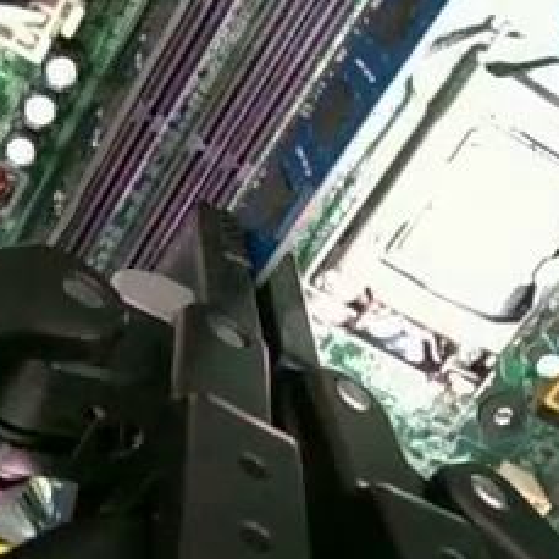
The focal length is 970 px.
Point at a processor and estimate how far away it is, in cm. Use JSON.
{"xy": [477, 213], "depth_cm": 20.4}
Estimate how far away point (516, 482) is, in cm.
23.5
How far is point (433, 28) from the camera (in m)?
0.14
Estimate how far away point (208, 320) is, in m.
0.13
